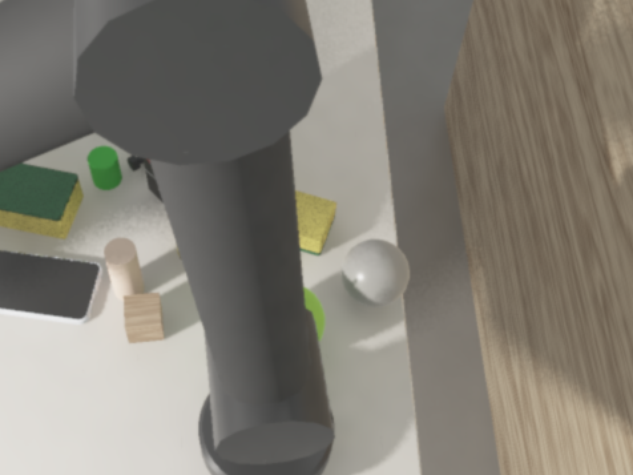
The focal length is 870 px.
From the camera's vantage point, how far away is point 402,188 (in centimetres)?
202.3

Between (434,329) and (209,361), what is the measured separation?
1195 millimetres

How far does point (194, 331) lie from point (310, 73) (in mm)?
557

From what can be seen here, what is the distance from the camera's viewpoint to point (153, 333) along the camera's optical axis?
826 millimetres

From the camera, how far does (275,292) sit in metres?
0.502

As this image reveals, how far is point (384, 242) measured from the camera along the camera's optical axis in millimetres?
845

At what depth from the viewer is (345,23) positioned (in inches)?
42.92

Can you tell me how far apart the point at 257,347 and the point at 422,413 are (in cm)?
123.3

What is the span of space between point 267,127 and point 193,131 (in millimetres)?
30

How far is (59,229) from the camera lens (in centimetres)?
87.8

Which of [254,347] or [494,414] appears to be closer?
[254,347]

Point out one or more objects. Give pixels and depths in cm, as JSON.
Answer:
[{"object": "sponge", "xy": [31, 200], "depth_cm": 87.2}, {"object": "block", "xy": [142, 317], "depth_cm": 81.5}, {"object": "cylinder", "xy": [104, 168], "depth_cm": 90.1}]

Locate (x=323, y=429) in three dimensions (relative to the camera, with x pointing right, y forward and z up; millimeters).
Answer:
(5, 649, -143)

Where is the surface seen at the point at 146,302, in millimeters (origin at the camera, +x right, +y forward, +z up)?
(-162, 823, -62)

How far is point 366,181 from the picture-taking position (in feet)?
3.147

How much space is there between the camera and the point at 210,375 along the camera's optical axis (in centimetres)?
67.8
